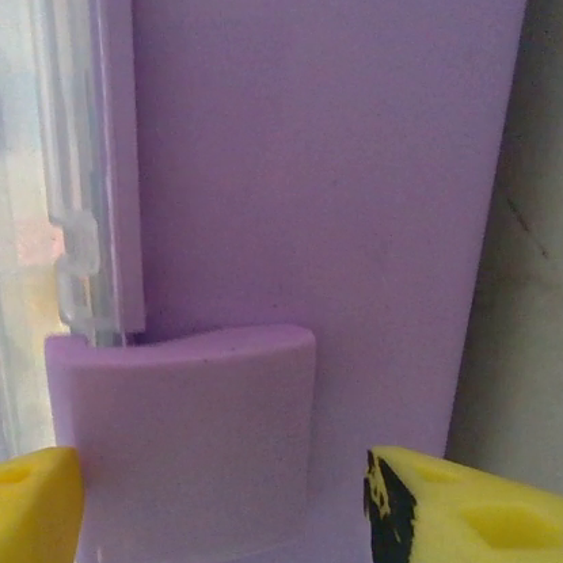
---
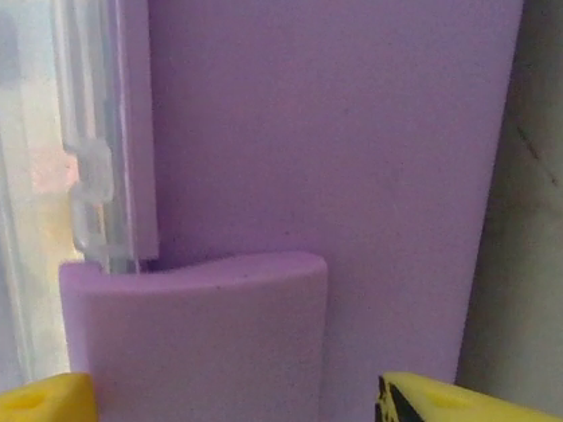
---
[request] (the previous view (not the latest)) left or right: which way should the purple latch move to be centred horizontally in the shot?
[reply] right
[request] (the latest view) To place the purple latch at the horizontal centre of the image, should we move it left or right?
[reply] right
